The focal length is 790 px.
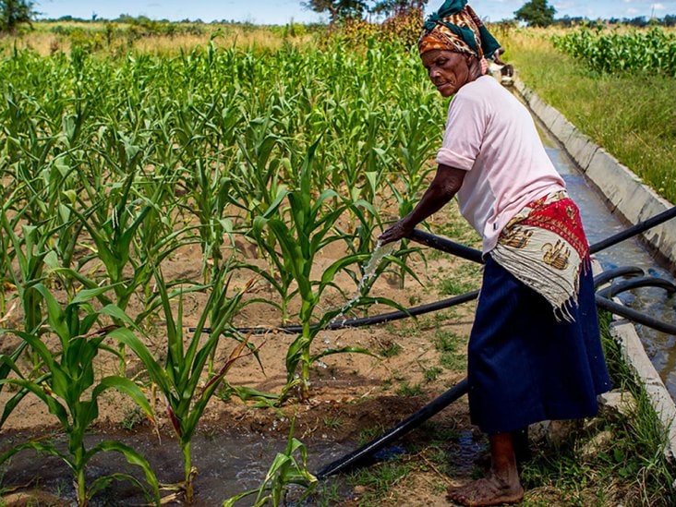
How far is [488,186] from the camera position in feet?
8.48

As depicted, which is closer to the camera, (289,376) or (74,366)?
(74,366)

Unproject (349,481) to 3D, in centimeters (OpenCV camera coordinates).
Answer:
(4, 84, 289)

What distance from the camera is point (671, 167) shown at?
681 cm

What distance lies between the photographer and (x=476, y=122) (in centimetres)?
248

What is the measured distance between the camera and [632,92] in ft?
36.1

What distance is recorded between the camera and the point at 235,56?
36.6 feet

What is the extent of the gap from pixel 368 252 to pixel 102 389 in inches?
60.9

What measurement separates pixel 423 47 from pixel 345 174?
2592mm

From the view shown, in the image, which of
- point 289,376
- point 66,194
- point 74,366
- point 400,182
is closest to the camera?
point 74,366

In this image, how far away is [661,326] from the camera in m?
3.91

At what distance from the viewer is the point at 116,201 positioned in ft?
13.4

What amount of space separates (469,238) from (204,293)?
90.4 inches

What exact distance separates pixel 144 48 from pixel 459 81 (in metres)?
17.5

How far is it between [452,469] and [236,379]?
114 cm

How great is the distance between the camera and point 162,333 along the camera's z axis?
4004 millimetres

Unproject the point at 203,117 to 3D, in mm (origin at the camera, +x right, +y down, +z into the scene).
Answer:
(-889, -899, 5265)

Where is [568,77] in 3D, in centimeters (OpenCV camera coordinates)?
(470, -360, 1592)

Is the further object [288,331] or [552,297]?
[288,331]

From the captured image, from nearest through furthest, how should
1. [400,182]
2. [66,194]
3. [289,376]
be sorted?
[289,376]
[66,194]
[400,182]

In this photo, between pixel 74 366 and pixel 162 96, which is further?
pixel 162 96

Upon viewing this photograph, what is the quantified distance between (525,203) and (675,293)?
8.89 ft

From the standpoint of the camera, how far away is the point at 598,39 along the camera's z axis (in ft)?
65.8
